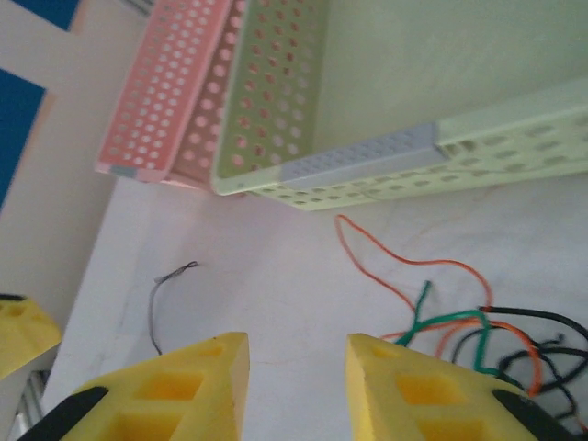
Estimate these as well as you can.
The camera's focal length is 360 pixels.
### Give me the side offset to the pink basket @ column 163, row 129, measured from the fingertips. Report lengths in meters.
0.17 meters left to line up with the pink basket @ column 163, row 129.

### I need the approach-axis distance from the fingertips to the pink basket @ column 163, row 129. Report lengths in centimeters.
40 centimeters more.

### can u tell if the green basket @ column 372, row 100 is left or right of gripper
Hmm, right.

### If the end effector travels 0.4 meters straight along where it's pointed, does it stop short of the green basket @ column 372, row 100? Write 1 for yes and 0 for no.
0

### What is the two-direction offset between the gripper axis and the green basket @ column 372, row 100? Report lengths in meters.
Aligning the claw with the green basket @ column 372, row 100 in the tool frame takes 0.05 meters right and 0.03 meters up.

